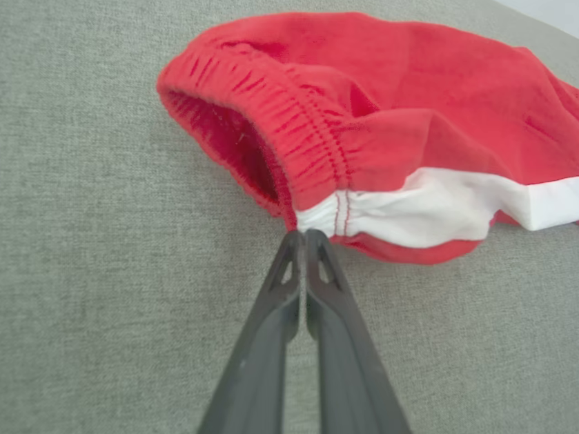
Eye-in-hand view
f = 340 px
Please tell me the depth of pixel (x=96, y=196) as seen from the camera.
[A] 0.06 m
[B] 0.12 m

B

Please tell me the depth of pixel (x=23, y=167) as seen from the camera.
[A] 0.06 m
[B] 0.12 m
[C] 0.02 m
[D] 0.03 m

B

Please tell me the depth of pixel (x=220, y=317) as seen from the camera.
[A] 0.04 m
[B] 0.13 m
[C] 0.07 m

B

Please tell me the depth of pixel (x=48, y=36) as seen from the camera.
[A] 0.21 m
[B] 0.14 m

B

